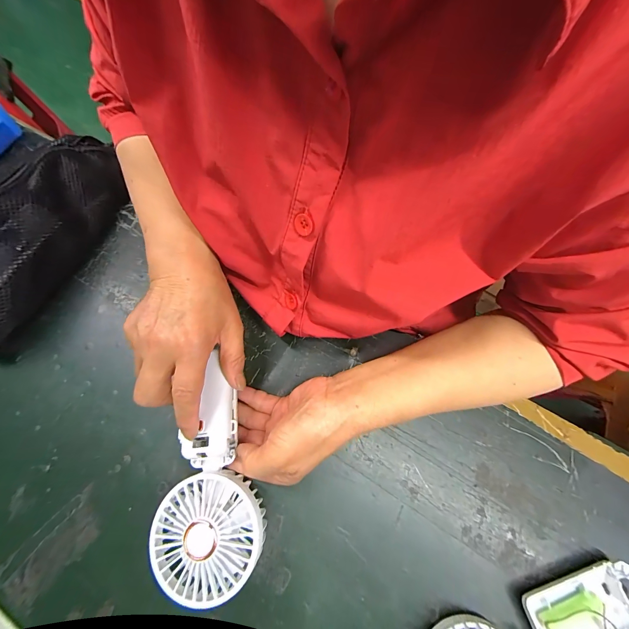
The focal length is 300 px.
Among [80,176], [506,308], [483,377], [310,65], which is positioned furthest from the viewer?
[80,176]

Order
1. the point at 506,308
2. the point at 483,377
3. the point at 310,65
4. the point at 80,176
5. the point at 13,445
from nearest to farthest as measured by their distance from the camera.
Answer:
the point at 310,65
the point at 483,377
the point at 506,308
the point at 13,445
the point at 80,176

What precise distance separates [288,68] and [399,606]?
0.389m

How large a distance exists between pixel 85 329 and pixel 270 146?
30.8 cm

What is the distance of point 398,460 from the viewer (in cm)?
28.8

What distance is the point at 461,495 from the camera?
0.276 metres

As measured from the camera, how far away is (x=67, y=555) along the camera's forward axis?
0.265 meters

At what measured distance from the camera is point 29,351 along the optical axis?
0.334 m

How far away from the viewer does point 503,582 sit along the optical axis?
25.8cm

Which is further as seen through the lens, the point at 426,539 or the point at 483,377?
the point at 426,539

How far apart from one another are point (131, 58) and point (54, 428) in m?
0.332

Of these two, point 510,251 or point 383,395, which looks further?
point 383,395

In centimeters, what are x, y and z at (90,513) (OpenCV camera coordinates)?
(-20.5, 18.2, 27.6)

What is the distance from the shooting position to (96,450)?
295 millimetres

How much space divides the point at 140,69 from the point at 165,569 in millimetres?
345

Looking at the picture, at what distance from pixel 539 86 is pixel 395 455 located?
0.284 metres

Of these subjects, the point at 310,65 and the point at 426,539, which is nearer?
the point at 310,65

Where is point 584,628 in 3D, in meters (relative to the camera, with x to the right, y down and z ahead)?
(0.212, 0.246, 0.237)

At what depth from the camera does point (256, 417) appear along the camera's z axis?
291mm

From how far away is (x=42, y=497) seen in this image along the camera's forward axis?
0.282 meters

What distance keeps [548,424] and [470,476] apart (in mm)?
96

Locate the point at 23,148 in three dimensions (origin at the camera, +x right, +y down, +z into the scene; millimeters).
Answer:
(-432, -245, 447)

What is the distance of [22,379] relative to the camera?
322 mm
